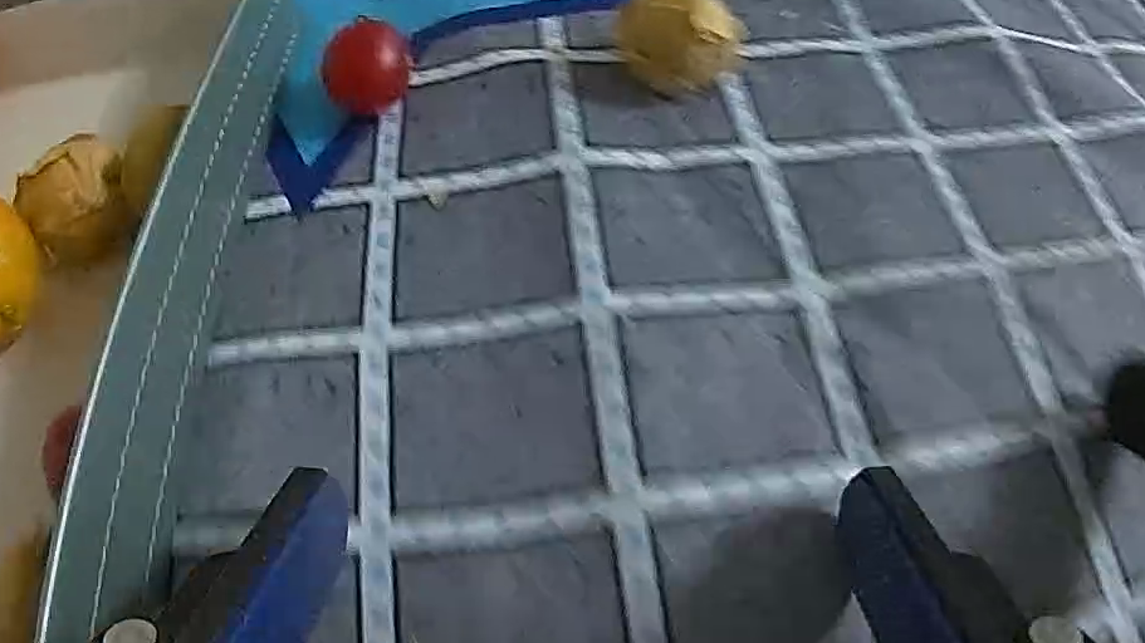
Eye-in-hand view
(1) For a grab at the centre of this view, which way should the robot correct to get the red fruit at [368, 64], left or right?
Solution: left
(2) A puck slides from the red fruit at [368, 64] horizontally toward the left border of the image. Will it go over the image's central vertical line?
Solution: no
